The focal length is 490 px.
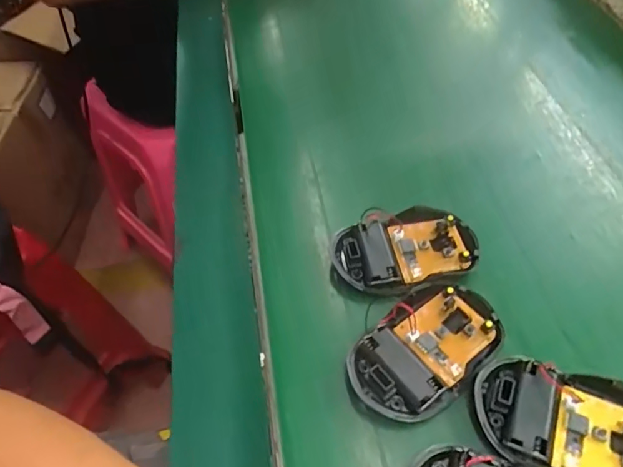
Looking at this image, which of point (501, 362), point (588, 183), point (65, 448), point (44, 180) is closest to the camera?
point (65, 448)

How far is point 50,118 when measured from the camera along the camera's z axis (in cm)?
117.7

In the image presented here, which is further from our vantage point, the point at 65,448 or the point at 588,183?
the point at 588,183

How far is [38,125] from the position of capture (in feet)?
3.900

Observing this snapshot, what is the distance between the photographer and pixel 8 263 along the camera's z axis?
70.5 centimetres

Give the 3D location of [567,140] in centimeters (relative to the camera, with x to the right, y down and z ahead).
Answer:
(21.4, -7.7, 40.5)

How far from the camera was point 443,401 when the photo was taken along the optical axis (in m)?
0.266

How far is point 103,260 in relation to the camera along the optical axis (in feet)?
4.497

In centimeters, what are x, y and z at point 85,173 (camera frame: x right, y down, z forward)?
(-59.6, -15.9, 127.8)

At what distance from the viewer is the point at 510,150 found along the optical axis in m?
0.402

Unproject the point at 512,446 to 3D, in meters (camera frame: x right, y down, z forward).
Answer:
(0.101, 0.107, 0.244)

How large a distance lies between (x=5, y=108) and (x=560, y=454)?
123.1 cm

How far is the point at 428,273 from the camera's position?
1.032 feet

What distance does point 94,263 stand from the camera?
1379 mm

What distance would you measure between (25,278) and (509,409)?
69.9 cm

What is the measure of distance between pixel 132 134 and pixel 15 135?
1.706 ft

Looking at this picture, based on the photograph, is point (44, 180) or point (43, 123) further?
point (44, 180)

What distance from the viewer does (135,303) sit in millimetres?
1422

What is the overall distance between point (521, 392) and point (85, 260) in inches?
52.71

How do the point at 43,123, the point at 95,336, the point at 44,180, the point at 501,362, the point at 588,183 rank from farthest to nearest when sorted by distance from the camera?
1. the point at 44,180
2. the point at 43,123
3. the point at 95,336
4. the point at 588,183
5. the point at 501,362

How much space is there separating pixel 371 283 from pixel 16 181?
1300 mm

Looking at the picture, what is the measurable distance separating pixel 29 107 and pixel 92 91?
328 mm

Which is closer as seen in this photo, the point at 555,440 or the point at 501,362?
the point at 555,440
